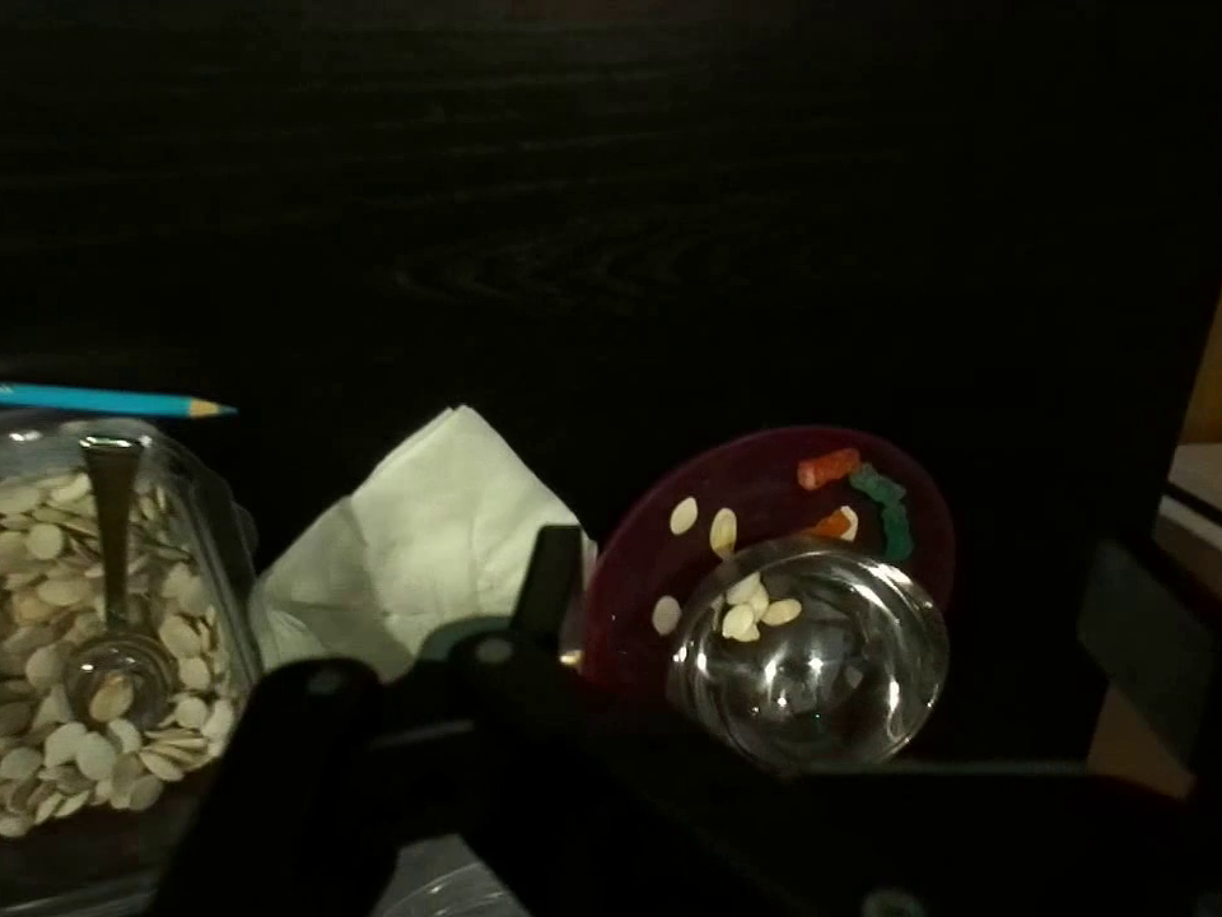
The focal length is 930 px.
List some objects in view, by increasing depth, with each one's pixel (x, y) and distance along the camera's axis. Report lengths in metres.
1. pumpkin seed: [43, 541], 0.324 m
2. pumpkin seed: [175, 632], 0.343 m
3. metal spoon: [124, 671], 0.347 m
4. pumpkin seed: [115, 696], 0.350 m
5. pumpkin seed: [195, 674], 0.354 m
6. pumpkin seed: [96, 757], 0.357 m
7. white napkin: [444, 527], 0.376 m
8. dark red plate: [754, 475], 0.412 m
9. red gummy candy: [812, 474], 0.416 m
10. pumpkin seed: [723, 527], 0.419 m
11. green gummy candy: [866, 479], 0.426 m
12. green gummy candy: [899, 543], 0.452 m

